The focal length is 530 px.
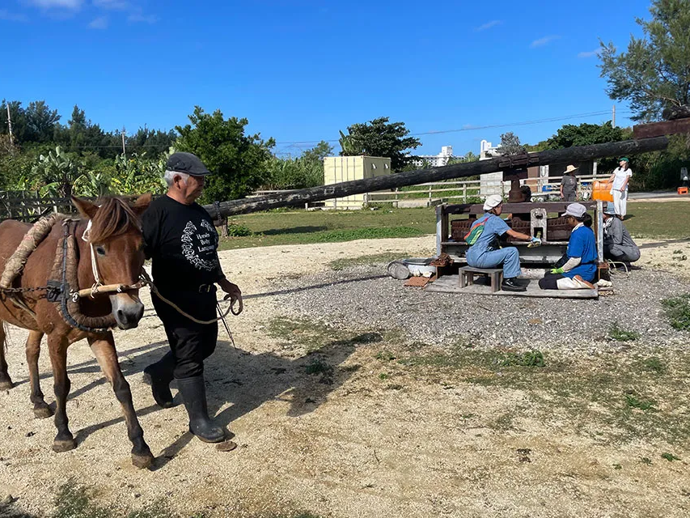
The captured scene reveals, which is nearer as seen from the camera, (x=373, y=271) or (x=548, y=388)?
(x=548, y=388)

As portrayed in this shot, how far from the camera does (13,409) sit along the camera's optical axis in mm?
4969

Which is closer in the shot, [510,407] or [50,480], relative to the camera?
[50,480]

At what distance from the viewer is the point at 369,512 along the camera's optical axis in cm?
320

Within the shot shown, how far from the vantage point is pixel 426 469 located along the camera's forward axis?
364 centimetres

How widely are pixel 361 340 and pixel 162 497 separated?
349 centimetres

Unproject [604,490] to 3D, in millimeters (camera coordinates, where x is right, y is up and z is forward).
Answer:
(1605, -1432, 3285)

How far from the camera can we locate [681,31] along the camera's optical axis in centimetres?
3655

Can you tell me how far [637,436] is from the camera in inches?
155

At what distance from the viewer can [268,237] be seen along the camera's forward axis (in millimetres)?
18422

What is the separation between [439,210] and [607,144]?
3308 mm

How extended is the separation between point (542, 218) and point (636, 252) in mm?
2190

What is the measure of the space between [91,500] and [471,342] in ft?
14.0

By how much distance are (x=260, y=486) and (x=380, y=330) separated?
3.66 metres

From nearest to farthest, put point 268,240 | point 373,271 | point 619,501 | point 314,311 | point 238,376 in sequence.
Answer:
point 619,501
point 238,376
point 314,311
point 373,271
point 268,240

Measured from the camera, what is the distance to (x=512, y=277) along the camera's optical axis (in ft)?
26.9

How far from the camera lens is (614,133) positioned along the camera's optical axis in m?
44.7

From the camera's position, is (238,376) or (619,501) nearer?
(619,501)

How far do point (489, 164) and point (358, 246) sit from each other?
633 centimetres

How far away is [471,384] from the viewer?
16.7 feet

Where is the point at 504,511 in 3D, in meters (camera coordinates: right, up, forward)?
(0.94, -1.49, 3.14)

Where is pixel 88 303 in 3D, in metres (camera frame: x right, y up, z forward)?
(-1.82, -0.32, 3.82)

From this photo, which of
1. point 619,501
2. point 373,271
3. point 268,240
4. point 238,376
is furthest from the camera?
point 268,240
